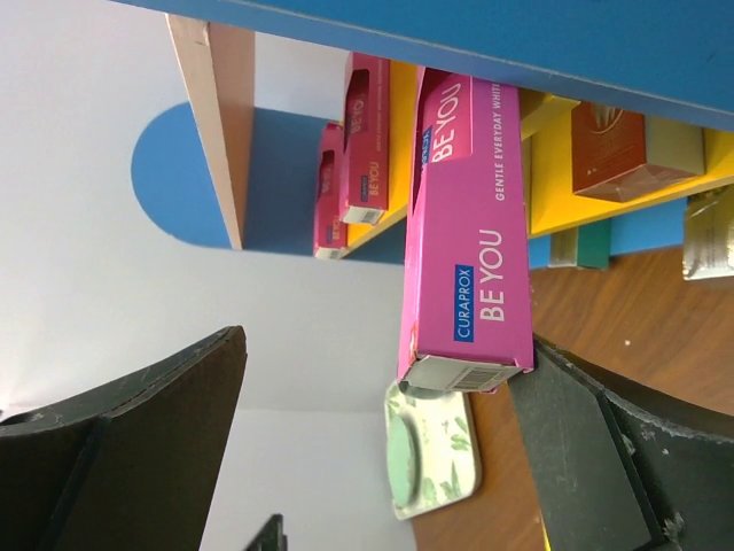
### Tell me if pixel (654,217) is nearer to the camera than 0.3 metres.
No

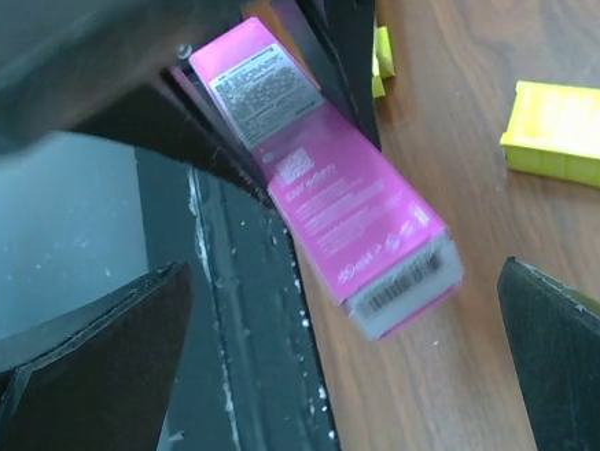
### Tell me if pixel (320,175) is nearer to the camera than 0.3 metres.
Yes

